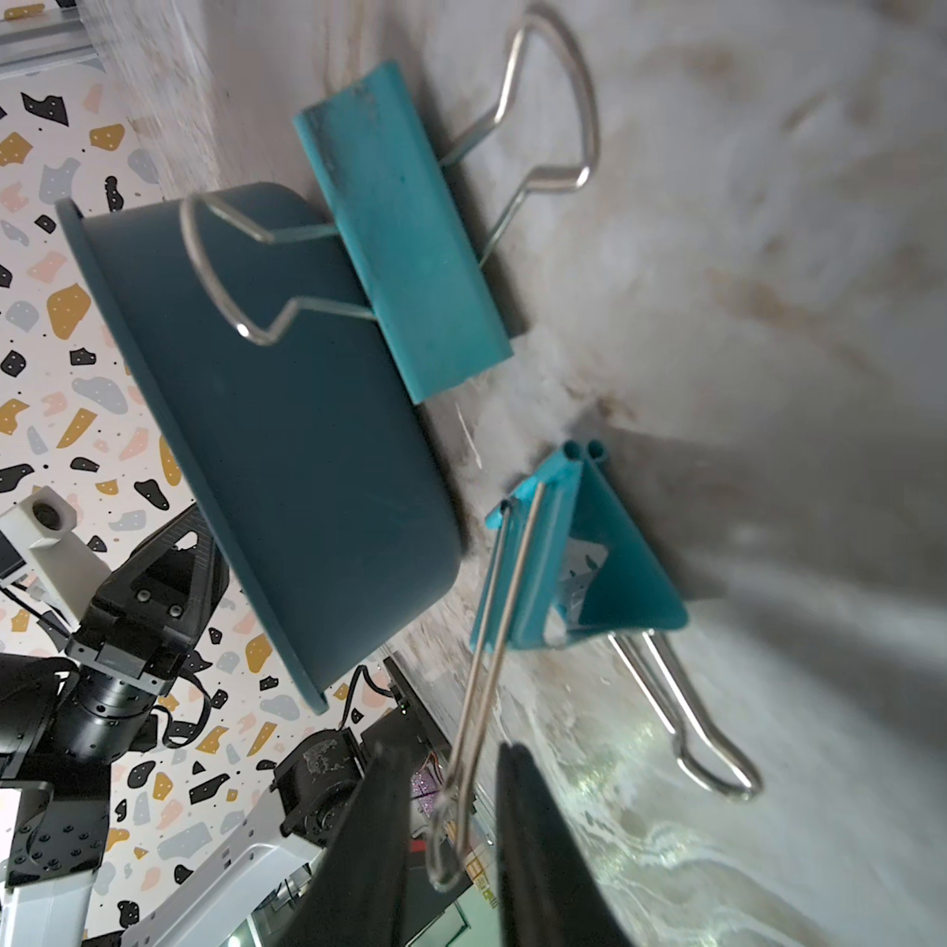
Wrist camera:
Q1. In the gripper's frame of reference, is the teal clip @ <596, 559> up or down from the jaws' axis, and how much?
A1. up: 3.4 cm

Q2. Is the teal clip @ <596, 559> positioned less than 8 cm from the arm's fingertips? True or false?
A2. true

